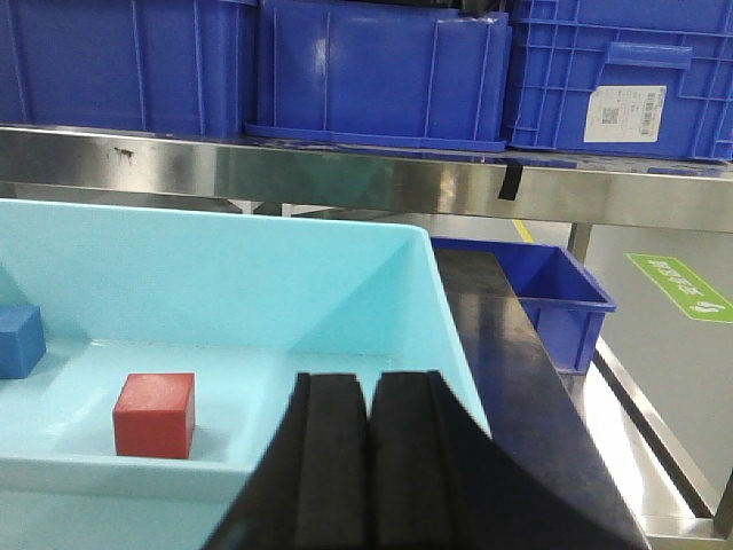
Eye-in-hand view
Input: Which lies at a shorter distance from the camera: the surface at column 113, row 471 or the small blue cube @ column 18, row 340?
Output: The surface at column 113, row 471 is the nearer one.
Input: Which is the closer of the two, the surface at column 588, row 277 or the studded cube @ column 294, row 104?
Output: I can't find the studded cube in this picture.
Input: Is distance camera to the surface at column 455, row 426 smaller than 0.18 metres?
Output: Yes.
Input: Locate a pale turquoise plastic tub and estimate the distance from the camera (m).
Output: column 229, row 269, 0.386 metres
